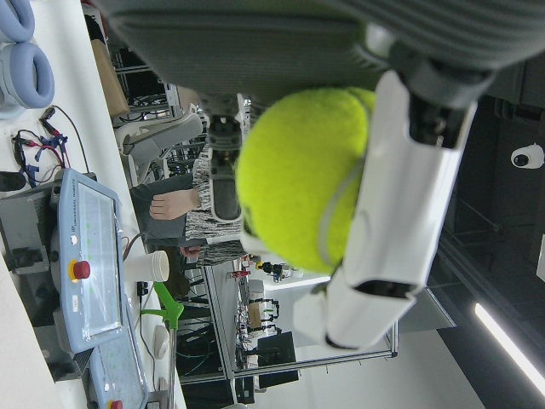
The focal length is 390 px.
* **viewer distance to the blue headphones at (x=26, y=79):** 60.0 cm.
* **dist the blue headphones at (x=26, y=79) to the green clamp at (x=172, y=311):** 77.9 cm.
